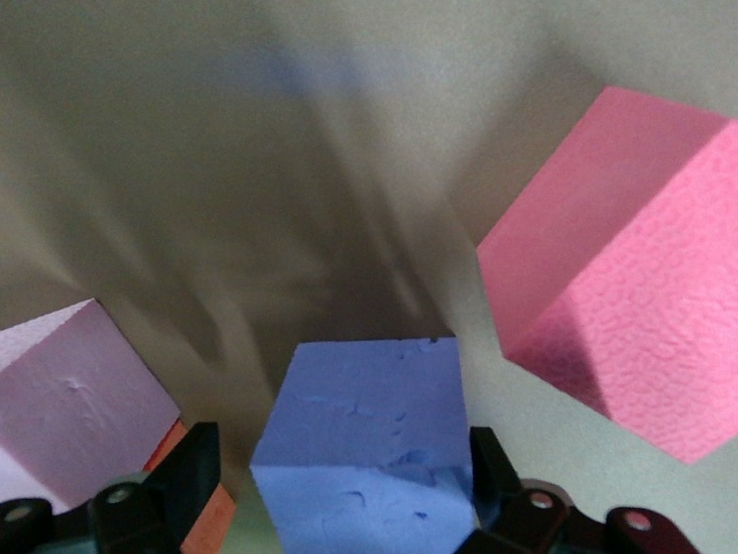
In camera terms, does the TCP go up or down to point at the dark blue block seen at x=363, y=439?
Answer:
Up.
teleop check: sideways distance from claw to the dark blue block seen at x=363, y=439?
Answer:
Right: 0.8 cm.
What depth does the camera see the dark blue block seen at x=363, y=439 at?
Answer:
12.8 cm.
